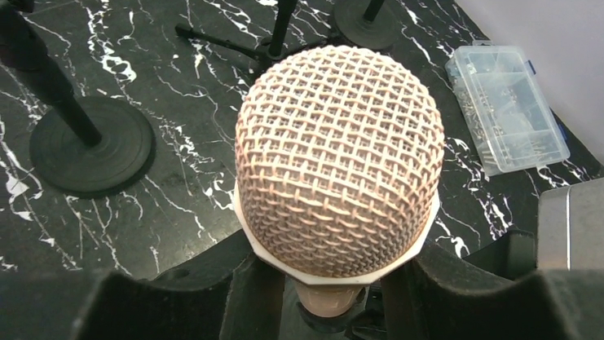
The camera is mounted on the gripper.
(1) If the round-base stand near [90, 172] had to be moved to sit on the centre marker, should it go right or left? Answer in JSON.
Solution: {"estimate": "right"}
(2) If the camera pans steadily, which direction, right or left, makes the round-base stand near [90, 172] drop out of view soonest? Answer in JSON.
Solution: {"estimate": "right"}
